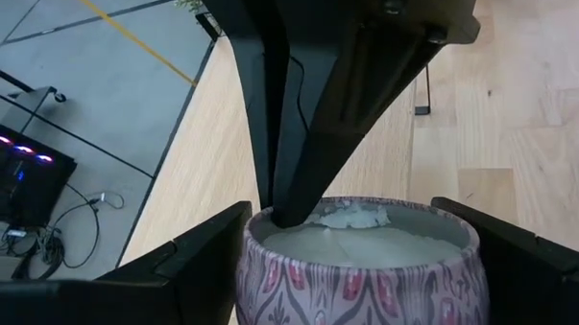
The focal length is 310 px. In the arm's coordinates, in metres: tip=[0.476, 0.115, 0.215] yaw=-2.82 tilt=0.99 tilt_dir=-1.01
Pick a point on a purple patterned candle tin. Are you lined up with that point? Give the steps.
Purple patterned candle tin: at (365, 259)
Where the gripper would land, going straight down: (338, 209)
Error right in the image: about 0.010 m
Error up in the image: about -0.021 m
Image right, in the arm's axes = (cos(yaw), sin(yaw)) = (cos(-2.82), sin(-2.82)) = (-0.949, -0.316)
Image up, in the arm's axes = (-sin(yaw), cos(yaw)) = (0.316, -0.949)
Move = error right * image right + error up * image up = 0.010 * (-0.949, -0.316) + (-0.021) * (0.316, -0.949) = (-0.016, 0.017) m
New position = tip + move = (0.476, 0.115) + (-0.016, 0.017) = (0.460, 0.132) m
Length of the move = sqrt((-0.016)^2 + 0.017^2) = 0.023 m
Lined up (within 0.02 m)? 0.023 >= 0.02, so no
